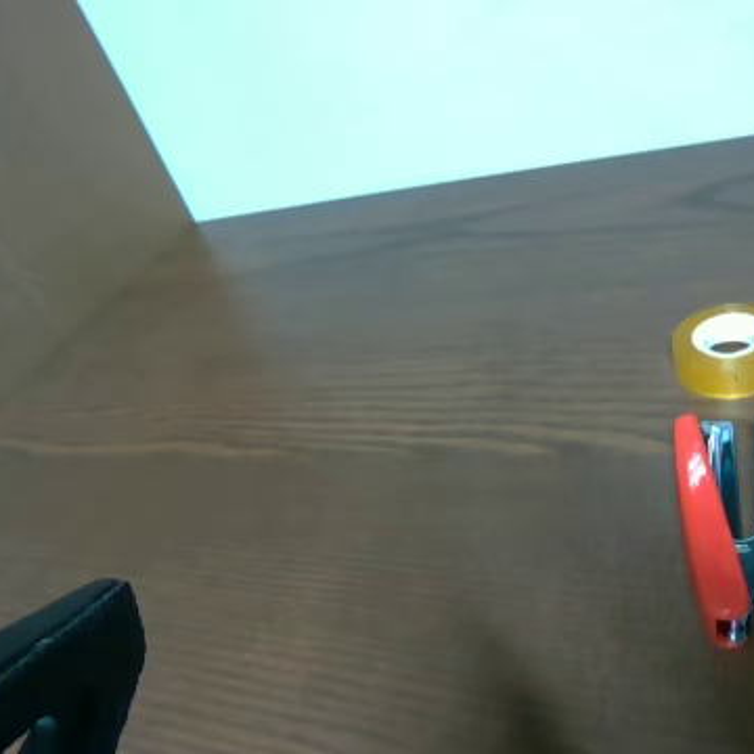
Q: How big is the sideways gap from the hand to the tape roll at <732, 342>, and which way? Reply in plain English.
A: Just about 14.2 centimetres to the right.
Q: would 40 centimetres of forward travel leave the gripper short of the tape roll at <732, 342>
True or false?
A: false
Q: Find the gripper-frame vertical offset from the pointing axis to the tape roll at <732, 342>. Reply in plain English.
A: The gripper should go 6.3 centimetres down.
